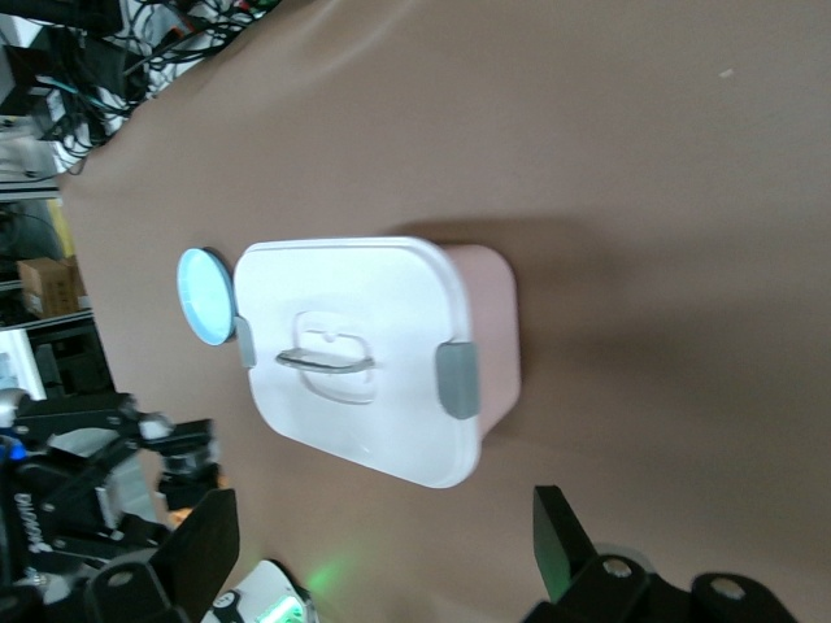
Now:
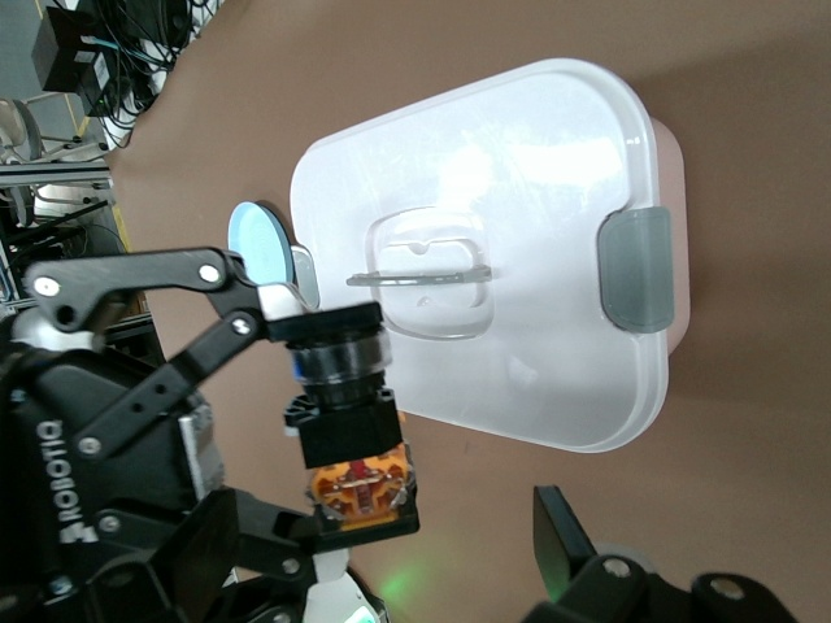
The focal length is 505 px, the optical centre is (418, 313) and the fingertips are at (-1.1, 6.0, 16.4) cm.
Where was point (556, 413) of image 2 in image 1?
[413, 462]
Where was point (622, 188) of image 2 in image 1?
[447, 330]
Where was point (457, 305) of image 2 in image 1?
[353, 381]
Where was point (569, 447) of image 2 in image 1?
[424, 484]
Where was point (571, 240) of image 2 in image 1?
[420, 355]
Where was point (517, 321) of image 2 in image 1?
[390, 399]
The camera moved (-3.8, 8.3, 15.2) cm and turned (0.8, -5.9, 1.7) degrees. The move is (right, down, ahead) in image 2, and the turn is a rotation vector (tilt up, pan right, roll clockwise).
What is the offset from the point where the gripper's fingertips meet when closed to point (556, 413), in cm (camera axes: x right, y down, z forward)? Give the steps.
Same point in image 1: (413, 462)
Lens distortion: small
Corrected for the turn = (413, 462) rotated by (-0.8, 5.9, -1.7) degrees = (470, 470)
Shift in x = 470 - 556 = -86 px
Pixels from centre = 470 - 418 = 52 px
Depth = (focal length × move right - pixels from centre × move ahead) / shift = (505 × (-3.8) - 52 × 15.2) / (-86) = (-1919 - 790.4) / (-86) = -2709.4 / (-86) = 31.5 cm
Right of the camera = (x - centre x) × depth / focal length = (556 - 418) × 31.5 / 505 = 8.6 cm
Down from the camera = (y - centre y) × depth / focal length = (413 - 313) × 31.5 / 505 = 6.2 cm
From the fingertips = (right, down, depth) - fingertips = (8.6, 6.2, 31.5) - (-1.1, 6.0, 16.4) = (9.7, 0.2, 15.1) cm
Between the fingers? no
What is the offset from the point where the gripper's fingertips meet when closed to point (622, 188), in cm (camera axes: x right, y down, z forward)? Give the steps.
Same point in image 1: (447, 330)
Lens distortion: small
Corrected for the turn = (447, 330) rotated by (-0.8, 5.9, -1.7) degrees = (500, 336)
Shift in y = 336 - 188 = 148 px
Pixels from centre = 336 - 313 = 23 px
Depth = (focal length × move down - pixels from centre × move ahead) / shift = (505 × 8.3 - 23 × 15.2) / 148 = (4191.5 - 349.6) / 148 = 3841.9 / 148 = 26.0 cm
Right of the camera ≈ 10.6 cm
Down from the camera ≈ -6.5 cm
From the fingertips = (right, down, depth) - fingertips = (10.6, -6.5, 26.0) - (-1.1, 6.0, 16.4) = (11.7, -12.5, 9.6) cm
Between the fingers? no
